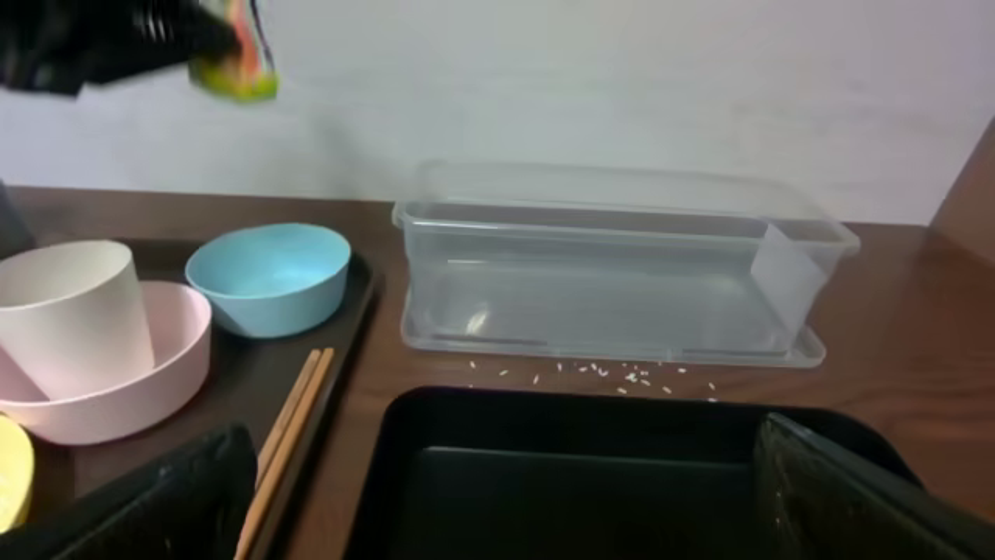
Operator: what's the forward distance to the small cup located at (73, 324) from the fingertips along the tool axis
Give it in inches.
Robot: 6 in.
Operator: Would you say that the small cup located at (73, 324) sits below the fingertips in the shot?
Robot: No.
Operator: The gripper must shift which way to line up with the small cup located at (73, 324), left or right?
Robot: Left.
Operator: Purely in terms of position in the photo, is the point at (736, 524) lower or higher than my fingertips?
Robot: Lower.
